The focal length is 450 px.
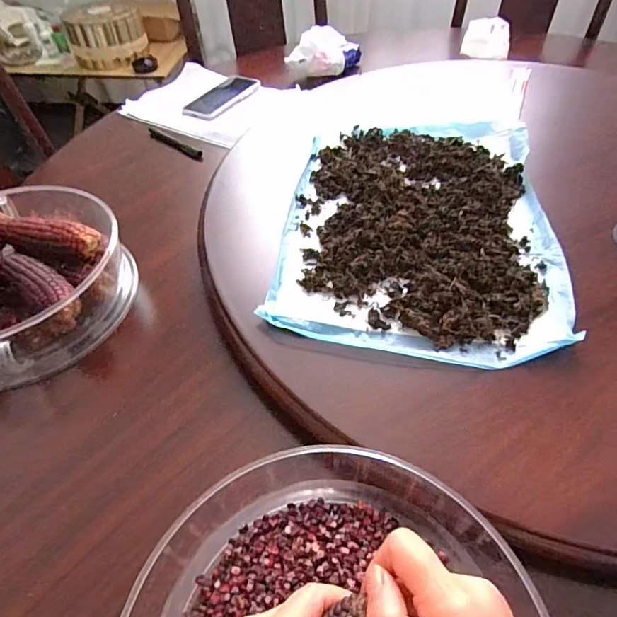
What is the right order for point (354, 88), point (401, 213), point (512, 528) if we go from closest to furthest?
point (512, 528) → point (401, 213) → point (354, 88)

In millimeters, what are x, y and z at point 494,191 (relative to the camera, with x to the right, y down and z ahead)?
(228, -144, 547)

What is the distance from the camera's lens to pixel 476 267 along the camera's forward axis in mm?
459

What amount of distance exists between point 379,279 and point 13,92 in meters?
0.902

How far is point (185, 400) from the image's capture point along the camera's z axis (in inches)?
17.17

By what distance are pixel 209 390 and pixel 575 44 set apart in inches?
50.13

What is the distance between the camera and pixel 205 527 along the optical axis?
34.9 centimetres

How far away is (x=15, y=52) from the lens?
1.666 m

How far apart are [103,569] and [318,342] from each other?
0.250 m

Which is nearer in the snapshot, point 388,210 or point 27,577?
point 27,577

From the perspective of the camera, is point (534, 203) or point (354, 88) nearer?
point (534, 203)

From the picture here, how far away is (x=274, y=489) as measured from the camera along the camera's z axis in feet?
1.218

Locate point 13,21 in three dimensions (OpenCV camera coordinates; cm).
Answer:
(-108.1, -105.0, 163.4)

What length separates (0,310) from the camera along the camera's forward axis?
0.451 metres

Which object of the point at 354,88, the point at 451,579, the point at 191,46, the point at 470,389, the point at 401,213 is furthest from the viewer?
the point at 191,46

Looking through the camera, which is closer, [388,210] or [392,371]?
[392,371]

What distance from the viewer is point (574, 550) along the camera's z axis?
31.4cm

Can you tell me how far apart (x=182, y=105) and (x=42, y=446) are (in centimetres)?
65.2

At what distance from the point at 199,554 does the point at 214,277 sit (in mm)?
266

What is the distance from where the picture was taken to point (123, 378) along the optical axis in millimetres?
464

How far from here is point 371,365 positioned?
0.411m

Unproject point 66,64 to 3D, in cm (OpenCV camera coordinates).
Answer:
(-85.1, -85.9, 156.8)

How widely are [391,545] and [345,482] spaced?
150 mm
